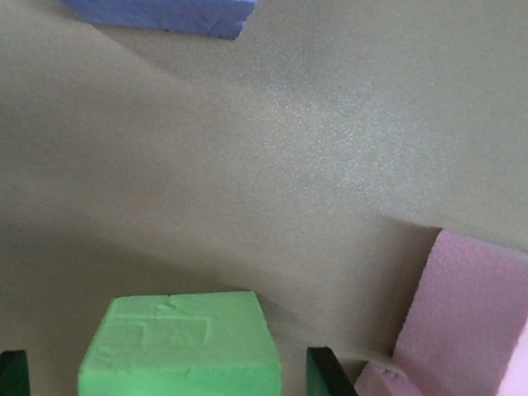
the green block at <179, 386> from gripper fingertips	2.5cm.
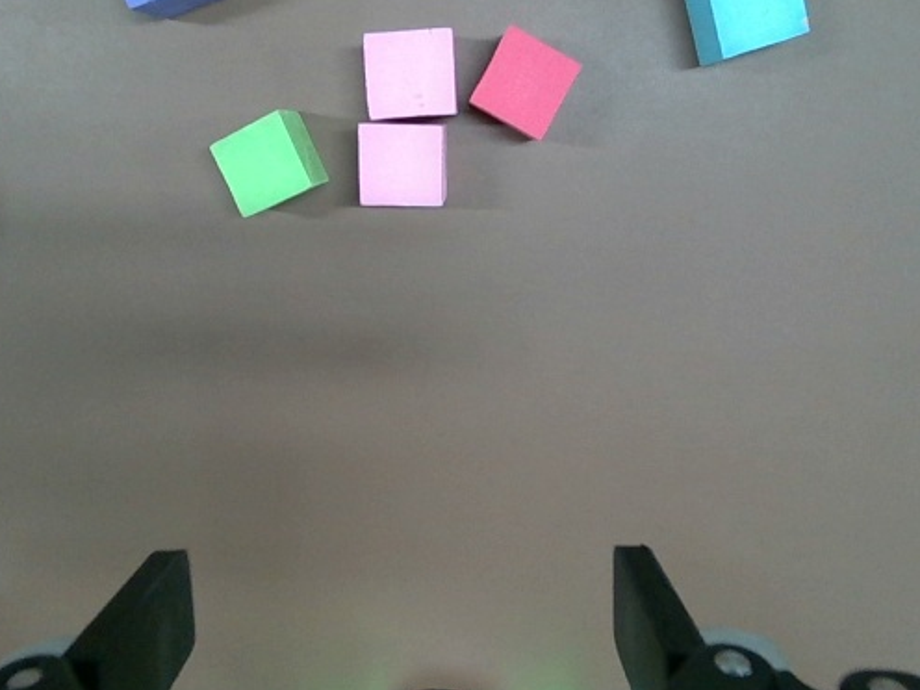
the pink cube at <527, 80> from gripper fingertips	41.4cm.
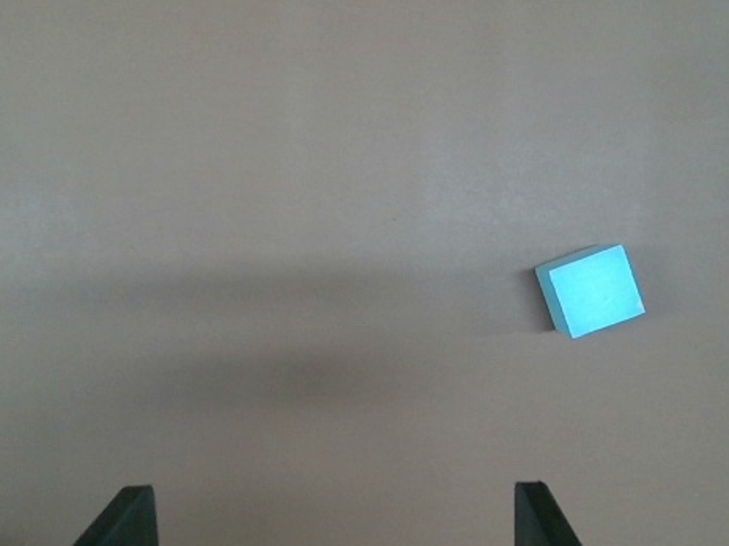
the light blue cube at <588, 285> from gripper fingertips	37.0cm.
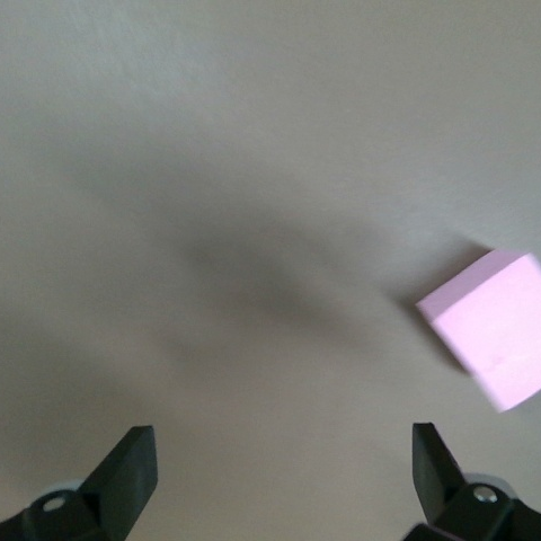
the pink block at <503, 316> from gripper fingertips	13.7cm.
